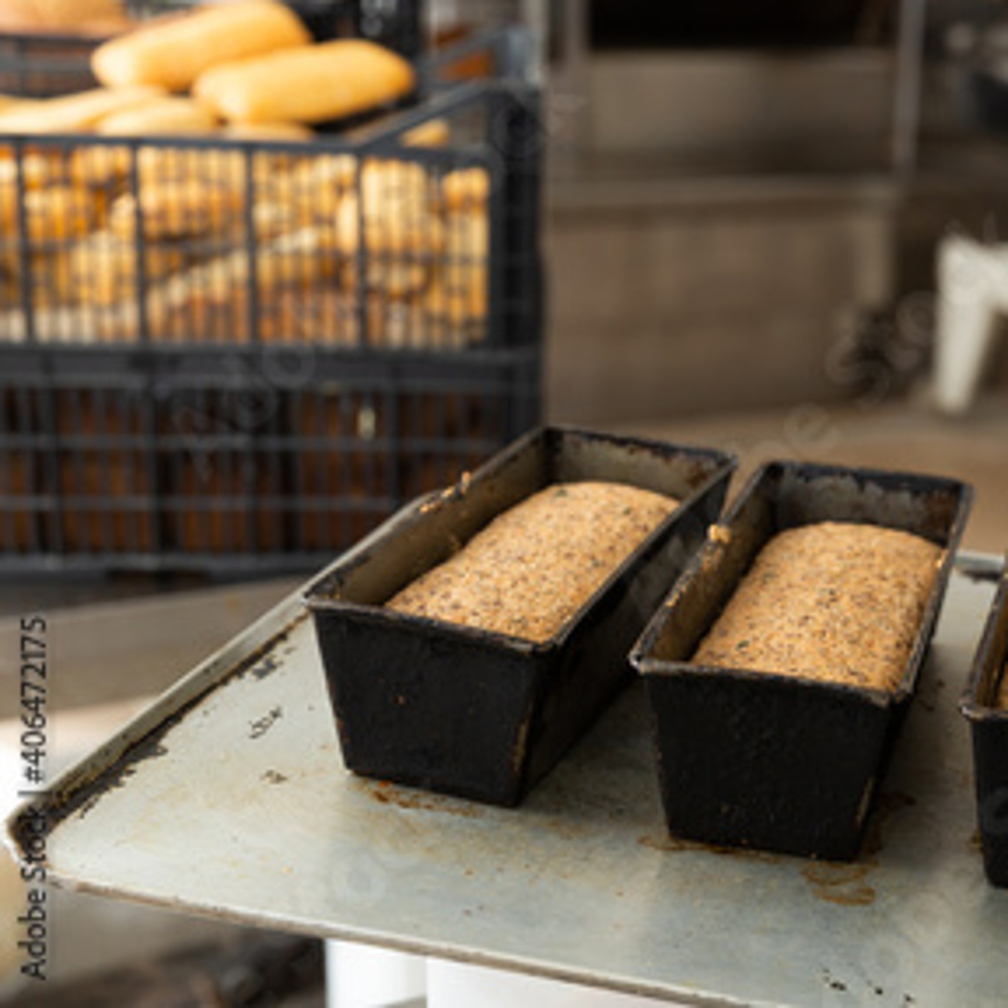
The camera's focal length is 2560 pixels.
how wide would u say the black bread pan at [484, 673] is
(Unit: centimetres) Return JSON.
=> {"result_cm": 12.5}
How much length does the black bread pan at [484, 673] have in centimetres? Return JSON.
=> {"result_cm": 21.3}
How far back from the lens is the unbaked bread loaf at [537, 561] in centimetres? Return JSON.
=> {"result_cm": 120.7}
I'm wondering how far the unbaked bread loaf at [537, 561] is from the black bread pan at [484, 673]. (Unit: centimetres) Return JSON.
=> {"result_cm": 10.3}
